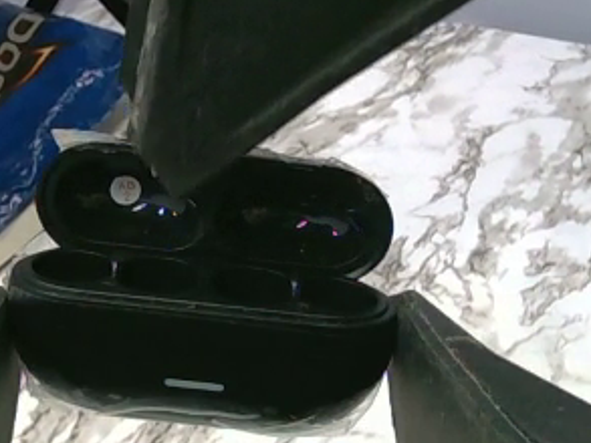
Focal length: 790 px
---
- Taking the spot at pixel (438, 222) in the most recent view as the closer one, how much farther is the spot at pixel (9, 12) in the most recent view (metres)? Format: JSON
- {"estimate_m": 0.080}
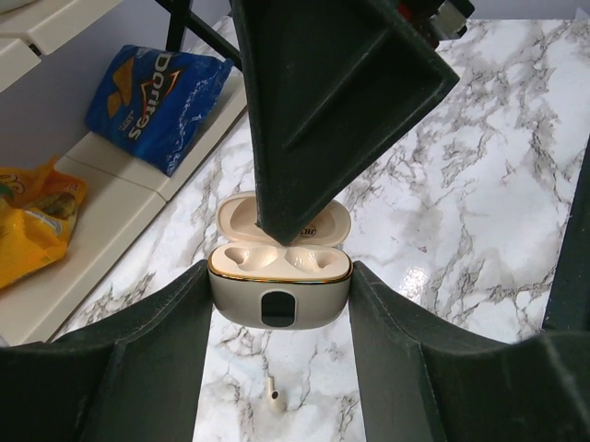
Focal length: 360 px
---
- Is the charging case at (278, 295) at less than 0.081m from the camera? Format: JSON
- {"estimate": false}
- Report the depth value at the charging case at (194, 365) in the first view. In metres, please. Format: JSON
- {"estimate_m": 0.129}
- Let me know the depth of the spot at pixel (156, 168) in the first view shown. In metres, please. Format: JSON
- {"estimate_m": 0.119}
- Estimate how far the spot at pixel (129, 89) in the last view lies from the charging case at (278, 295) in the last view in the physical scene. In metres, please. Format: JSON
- {"estimate_m": 0.561}
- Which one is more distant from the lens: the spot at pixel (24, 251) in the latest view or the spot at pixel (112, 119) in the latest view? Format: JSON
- {"estimate": "spot at pixel (112, 119) in the latest view"}
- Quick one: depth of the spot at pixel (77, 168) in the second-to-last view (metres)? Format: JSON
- {"estimate_m": 0.140}
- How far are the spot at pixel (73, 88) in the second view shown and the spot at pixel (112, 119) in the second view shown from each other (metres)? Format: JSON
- {"estimate_m": 0.101}
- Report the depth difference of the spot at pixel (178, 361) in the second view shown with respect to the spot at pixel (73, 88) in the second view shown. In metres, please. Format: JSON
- {"estimate_m": -0.491}
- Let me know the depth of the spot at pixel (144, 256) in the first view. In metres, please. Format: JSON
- {"estimate_m": 0.135}
